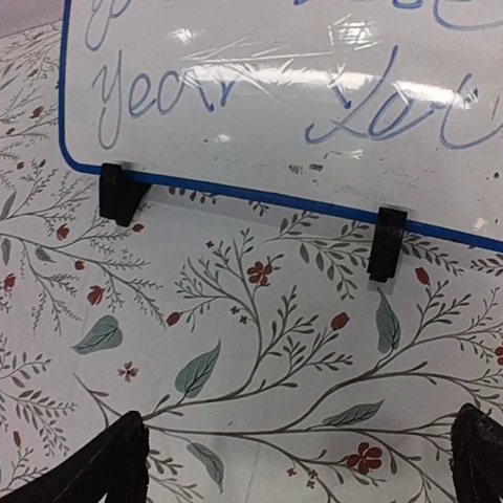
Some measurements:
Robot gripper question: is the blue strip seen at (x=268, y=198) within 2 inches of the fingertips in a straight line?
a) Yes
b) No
b) No
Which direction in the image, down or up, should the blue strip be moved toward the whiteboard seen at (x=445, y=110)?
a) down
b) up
b) up
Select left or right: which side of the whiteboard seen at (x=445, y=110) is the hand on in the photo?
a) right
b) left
b) left
